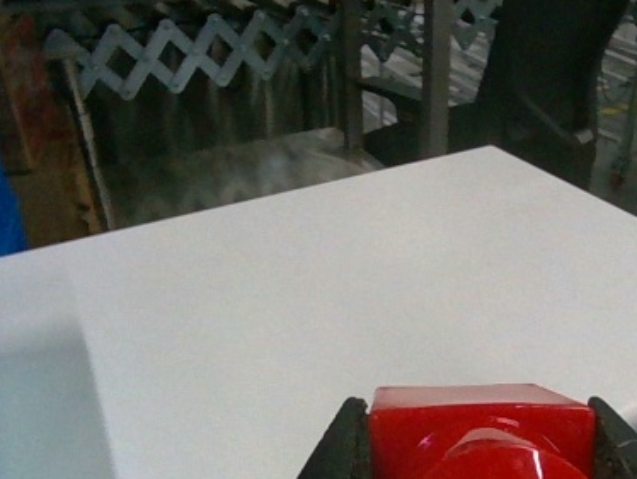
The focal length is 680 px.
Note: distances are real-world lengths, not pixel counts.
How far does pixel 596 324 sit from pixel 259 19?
1389 millimetres

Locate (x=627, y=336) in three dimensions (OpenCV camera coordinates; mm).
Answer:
(259, 82, 546)

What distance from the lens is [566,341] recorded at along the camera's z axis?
1.798ft

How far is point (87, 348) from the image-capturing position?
0.57 meters

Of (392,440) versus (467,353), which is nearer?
(392,440)

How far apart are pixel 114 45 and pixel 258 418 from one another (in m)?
1.35

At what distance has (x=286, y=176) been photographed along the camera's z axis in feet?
5.39

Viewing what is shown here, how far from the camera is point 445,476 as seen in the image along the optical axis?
0.07 m

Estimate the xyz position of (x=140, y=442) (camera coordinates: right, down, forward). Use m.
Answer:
(-0.119, 0.138, 0.472)

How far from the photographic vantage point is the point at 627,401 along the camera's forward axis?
478 millimetres

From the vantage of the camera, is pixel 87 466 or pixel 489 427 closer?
pixel 489 427

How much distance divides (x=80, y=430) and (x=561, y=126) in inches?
52.57

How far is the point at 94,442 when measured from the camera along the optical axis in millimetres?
476

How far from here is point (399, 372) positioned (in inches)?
20.69

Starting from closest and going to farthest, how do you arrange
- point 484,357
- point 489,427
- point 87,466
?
point 489,427 → point 87,466 → point 484,357

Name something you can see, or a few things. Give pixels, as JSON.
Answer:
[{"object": "white table", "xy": [365, 290]}]

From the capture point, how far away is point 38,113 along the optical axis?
4.208 feet

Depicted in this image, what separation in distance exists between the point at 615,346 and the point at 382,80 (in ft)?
3.84
